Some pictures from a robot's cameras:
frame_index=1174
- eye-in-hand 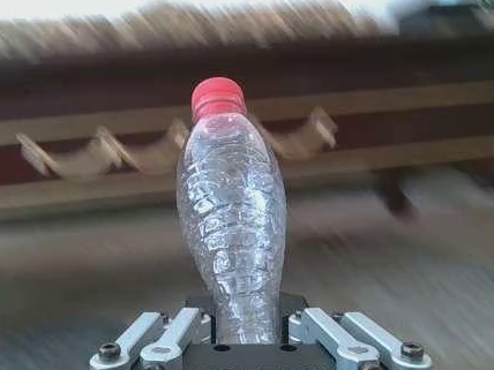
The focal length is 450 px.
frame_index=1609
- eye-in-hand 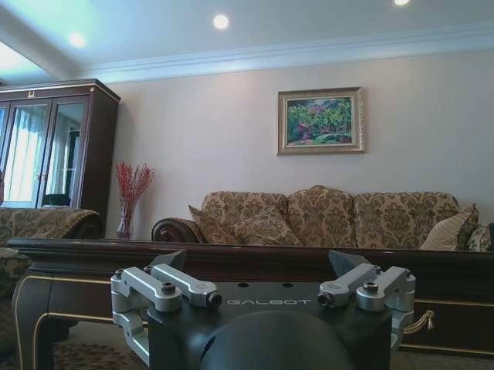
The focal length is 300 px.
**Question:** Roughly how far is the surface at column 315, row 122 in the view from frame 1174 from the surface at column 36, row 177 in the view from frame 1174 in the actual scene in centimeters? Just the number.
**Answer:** 42.8

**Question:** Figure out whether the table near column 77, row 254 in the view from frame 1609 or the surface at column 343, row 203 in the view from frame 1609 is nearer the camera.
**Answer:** table near column 77, row 254 in the view from frame 1609

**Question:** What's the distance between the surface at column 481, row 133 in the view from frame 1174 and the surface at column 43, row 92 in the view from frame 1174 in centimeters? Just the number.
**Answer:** 71.7

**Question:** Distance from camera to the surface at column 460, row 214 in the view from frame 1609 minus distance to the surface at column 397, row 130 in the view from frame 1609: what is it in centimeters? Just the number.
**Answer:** -86.4

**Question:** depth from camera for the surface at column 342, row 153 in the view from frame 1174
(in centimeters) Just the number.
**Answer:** 75.0

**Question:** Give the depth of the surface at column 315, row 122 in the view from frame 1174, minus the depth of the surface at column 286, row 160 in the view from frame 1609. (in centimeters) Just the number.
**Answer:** -215.6

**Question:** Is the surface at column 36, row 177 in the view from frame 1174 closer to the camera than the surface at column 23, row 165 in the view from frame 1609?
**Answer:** yes

